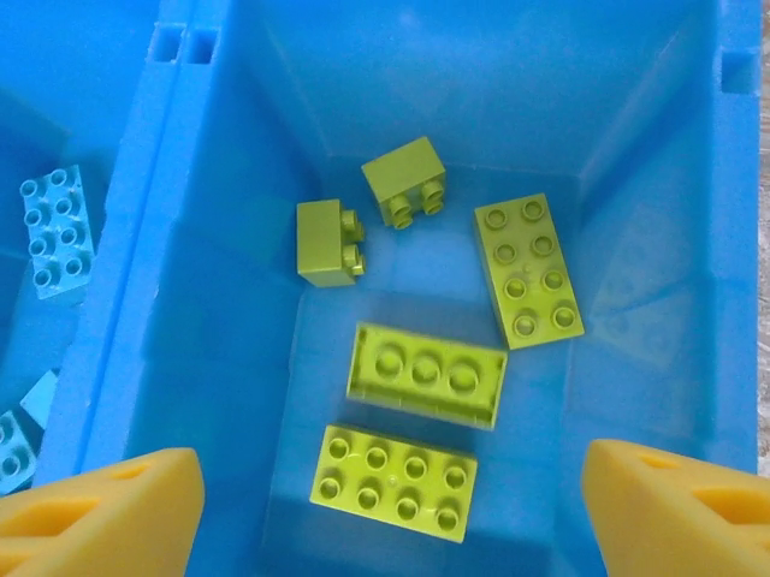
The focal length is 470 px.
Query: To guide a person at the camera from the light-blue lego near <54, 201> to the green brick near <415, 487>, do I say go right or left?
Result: right
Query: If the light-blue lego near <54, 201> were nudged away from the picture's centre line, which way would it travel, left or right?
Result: left
